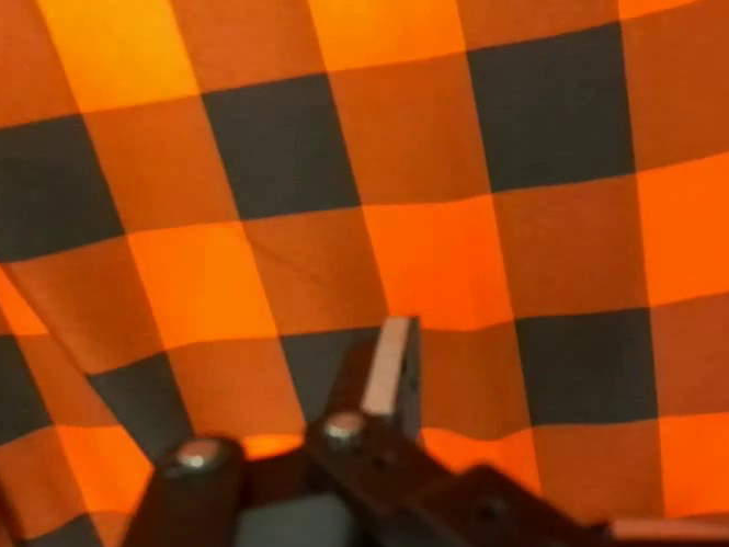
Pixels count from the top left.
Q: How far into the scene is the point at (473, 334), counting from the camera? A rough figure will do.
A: about 24 cm
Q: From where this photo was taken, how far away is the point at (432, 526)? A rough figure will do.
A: about 9 cm
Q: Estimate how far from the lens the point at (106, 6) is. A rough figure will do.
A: about 23 cm
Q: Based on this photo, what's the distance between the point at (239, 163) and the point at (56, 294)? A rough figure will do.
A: about 8 cm
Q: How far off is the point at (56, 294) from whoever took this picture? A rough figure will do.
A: about 27 cm
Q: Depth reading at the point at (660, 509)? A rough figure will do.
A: about 24 cm
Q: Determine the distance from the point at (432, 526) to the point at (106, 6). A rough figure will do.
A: about 19 cm
